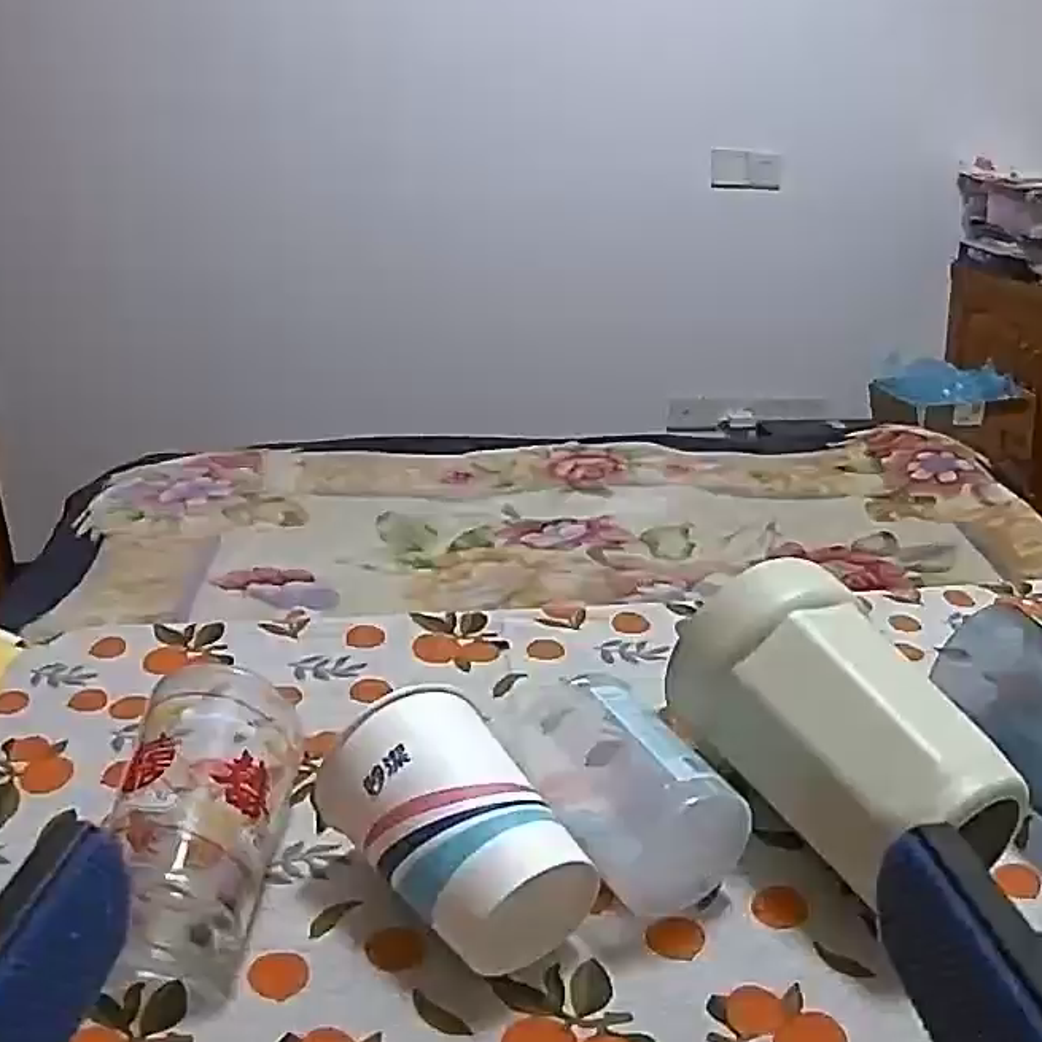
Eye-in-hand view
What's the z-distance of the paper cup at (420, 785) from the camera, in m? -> The camera is 0.308m from the paper cup at (420, 785).
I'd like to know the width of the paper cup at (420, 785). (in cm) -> 5.7cm or so.
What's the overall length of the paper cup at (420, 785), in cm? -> 10.0cm.
